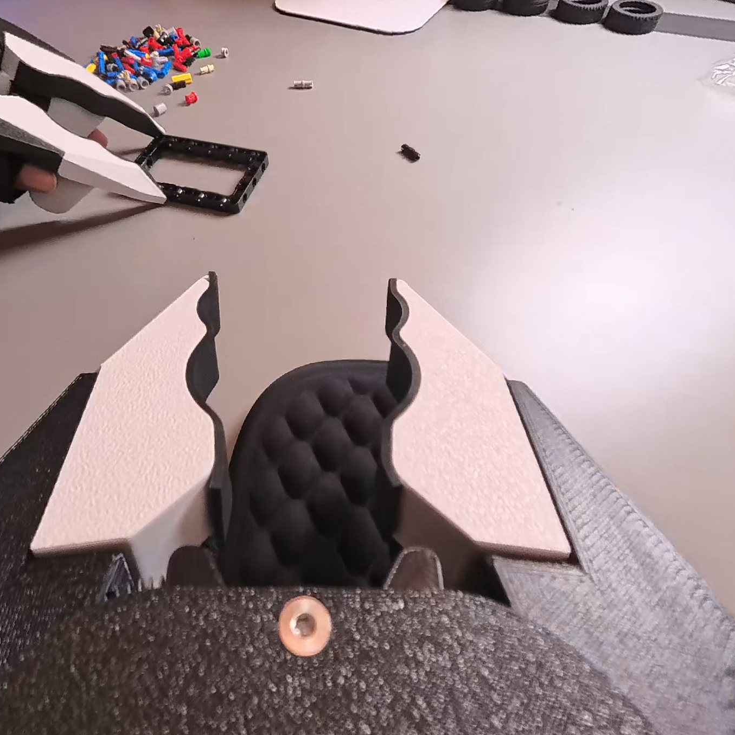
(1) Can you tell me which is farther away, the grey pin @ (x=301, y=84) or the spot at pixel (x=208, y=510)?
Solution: The grey pin @ (x=301, y=84) is further.
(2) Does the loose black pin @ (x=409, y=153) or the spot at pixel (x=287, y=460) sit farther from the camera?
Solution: It's the loose black pin @ (x=409, y=153).
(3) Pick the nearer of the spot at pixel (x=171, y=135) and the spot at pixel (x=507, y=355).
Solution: It's the spot at pixel (x=507, y=355).
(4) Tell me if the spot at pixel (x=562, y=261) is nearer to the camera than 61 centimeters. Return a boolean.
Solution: True
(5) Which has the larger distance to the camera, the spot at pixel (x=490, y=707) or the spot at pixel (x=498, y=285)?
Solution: The spot at pixel (x=498, y=285) is further away.
